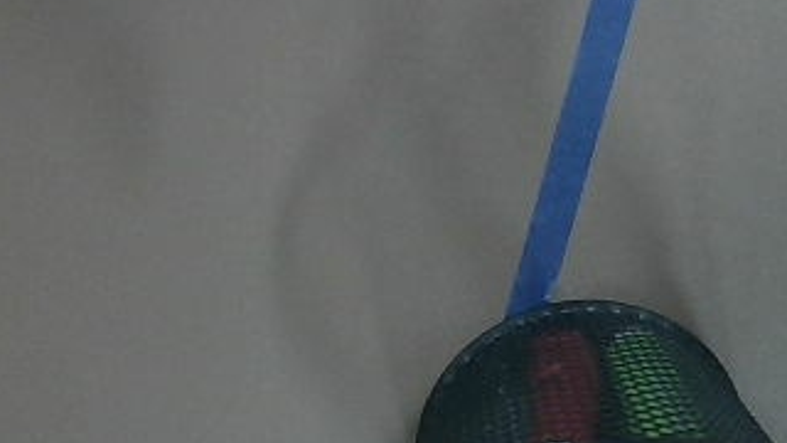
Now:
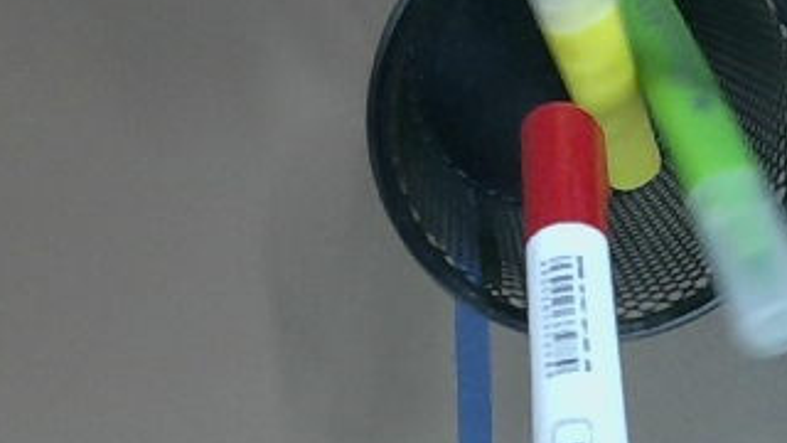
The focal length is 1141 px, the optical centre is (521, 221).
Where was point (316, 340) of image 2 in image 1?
out of view
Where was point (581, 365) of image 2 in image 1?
out of view
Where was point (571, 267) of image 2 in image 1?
out of view
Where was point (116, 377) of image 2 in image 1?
out of view
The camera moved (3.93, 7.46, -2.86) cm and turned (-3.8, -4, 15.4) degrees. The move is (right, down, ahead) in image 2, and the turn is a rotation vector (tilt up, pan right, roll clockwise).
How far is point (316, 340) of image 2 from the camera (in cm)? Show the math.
In image 1: out of view, so can't triangulate
Estimated depth ≈ 32.9 cm
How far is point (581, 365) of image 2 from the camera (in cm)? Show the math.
In image 1: out of view, so can't triangulate
Estimated depth ≈ 17.9 cm
